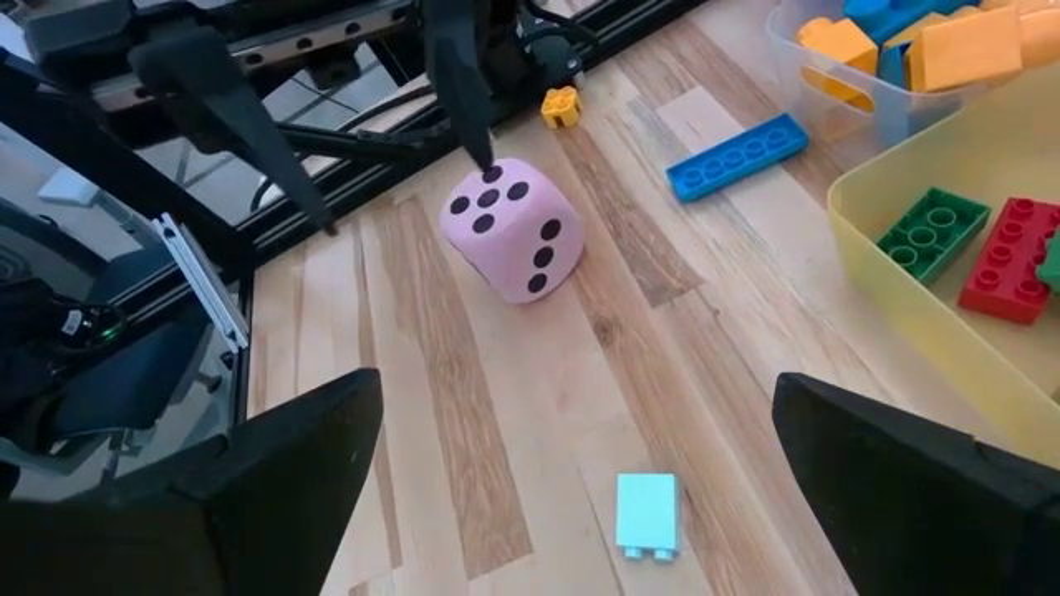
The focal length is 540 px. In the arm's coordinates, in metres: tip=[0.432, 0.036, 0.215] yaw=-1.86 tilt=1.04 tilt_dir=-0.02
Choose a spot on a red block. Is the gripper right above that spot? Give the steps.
Red block: at (1002, 292)
Where the gripper would land: (732, 569)
Gap right in the image ≈ 0.160 m
Gap up in the image ≈ 0.114 m
Image right, in the arm's axes = (cos(yaw), sin(yaw)) = (cos(-1.86), sin(-1.86)) = (-0.285, -0.958)
Image up, in the arm's axes = (-sin(yaw), cos(yaw)) = (0.958, -0.285)
Move = gap right · image right + gap up · image up = 0.160 · (-0.285, -0.958) + 0.114 · (0.958, -0.285) = (0.064, -0.186) m
New position = tip + move = (0.432, 0.036) + (0.064, -0.186) = (0.496, -0.150) m
Length of the move = √(0.064² + (-0.186)²) = 0.197 m
Lined up (within 0.02 m)? 0.197 ≥ 0.02, so no
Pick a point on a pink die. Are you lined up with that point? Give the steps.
Pink die: at (509, 217)
Where the gripper would land: (732, 569)
Gap right in the image ≈ -0.089 m
Gap up in the image ≈ 0.206 m
Image right, in the arm's axes = (cos(yaw), sin(yaw)) = (cos(-1.86), sin(-1.86)) = (-0.285, -0.958)
Image up, in the arm's axes = (-sin(yaw), cos(yaw)) = (0.958, -0.285)
Move = gap right · image right + gap up · image up = -0.089 · (-0.285, -0.958) + 0.206 · (0.958, -0.285) = (0.223, 0.027) m
New position = tip + move = (0.432, 0.036) + (0.223, 0.027) = (0.655, 0.063) m
Length of the move = √(0.223² + 0.027²) = 0.225 m
Lined up (within 0.02 m)? 0.225 ≥ 0.02, so no
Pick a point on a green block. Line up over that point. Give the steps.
Green block: at (936, 229)
Where the gripper would land: (732, 569)
Gap right in the image ≈ 0.148 m
Gap up in the image ≈ 0.161 m
Image right, in the arm's axes = (cos(yaw), sin(yaw)) = (cos(-1.86), sin(-1.86)) = (-0.285, -0.958)
Image up, in the arm's axes = (-sin(yaw), cos(yaw)) = (0.958, -0.285)
Move = gap right · image right + gap up · image up = 0.148 · (-0.285, -0.958) + 0.161 · (0.958, -0.285) = (0.112, -0.188) m
New position = tip + move = (0.432, 0.036) + (0.112, -0.188) = (0.544, -0.152) m
Length of the move = √(0.112² + (-0.188)²) = 0.219 m
Lined up to begin with (within 0.02 m)? 0.219 ≥ 0.02, so no
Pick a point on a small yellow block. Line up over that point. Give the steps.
Small yellow block: at (560, 108)
Where the gripper would land: (732, 569)
Gap right in the image ≈ -0.070 m
Gap up in the image ≈ 0.389 m
Image right, in the arm's axes = (cos(yaw), sin(yaw)) = (cos(-1.86), sin(-1.86)) = (-0.285, -0.958)
Image up, in the arm's axes = (-sin(yaw), cos(yaw)) = (0.958, -0.285)
Move = gap right · image right + gap up · image up = -0.070 · (-0.285, -0.958) + 0.389 · (0.958, -0.285) = (0.393, -0.044) m
New position = tip + move = (0.432, 0.036) + (0.393, -0.044) = (0.825, -0.008) m
Length of the move = √(0.393² + (-0.044)²) = 0.395 m
Lined up to begin with (within 0.02 m)? 0.395 ≥ 0.02, so no
